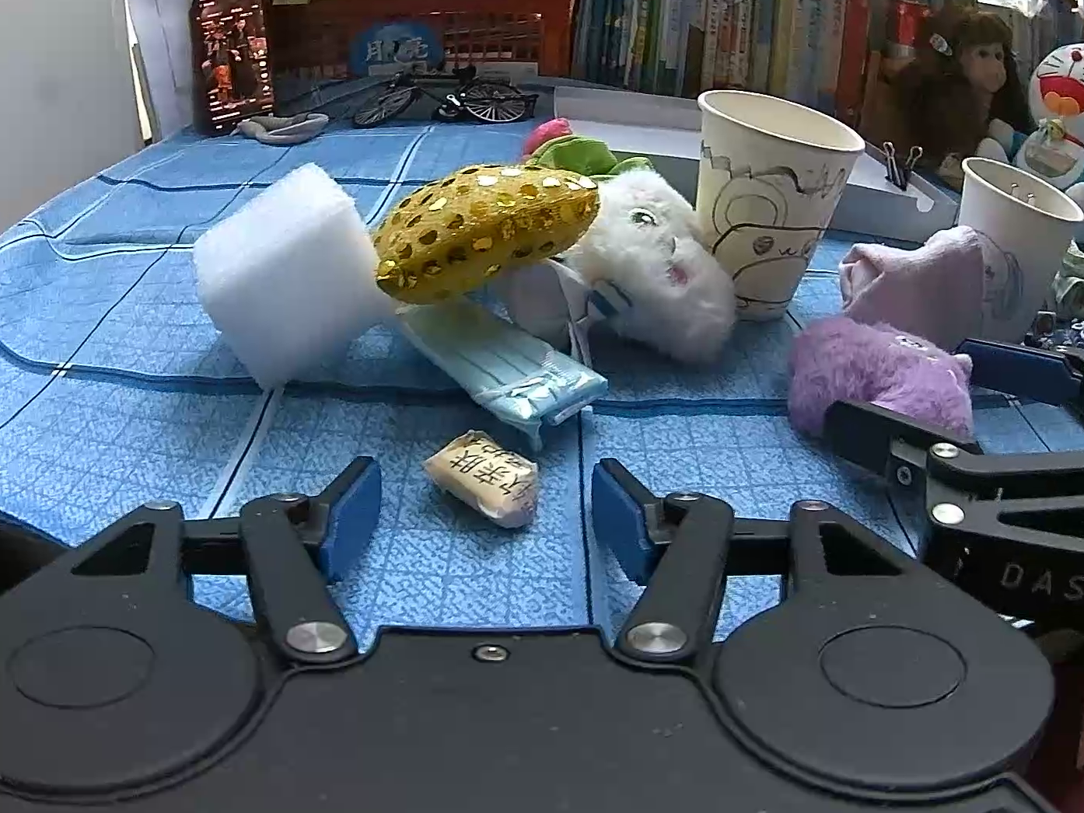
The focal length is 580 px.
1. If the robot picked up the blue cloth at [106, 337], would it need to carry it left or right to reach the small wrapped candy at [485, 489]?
Right
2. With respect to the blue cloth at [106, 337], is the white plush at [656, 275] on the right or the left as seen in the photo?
Right
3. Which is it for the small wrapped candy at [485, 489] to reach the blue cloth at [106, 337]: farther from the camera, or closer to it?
Farther
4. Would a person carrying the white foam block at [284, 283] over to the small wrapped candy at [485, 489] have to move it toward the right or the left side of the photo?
Right
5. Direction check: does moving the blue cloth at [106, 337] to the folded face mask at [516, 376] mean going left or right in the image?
Right
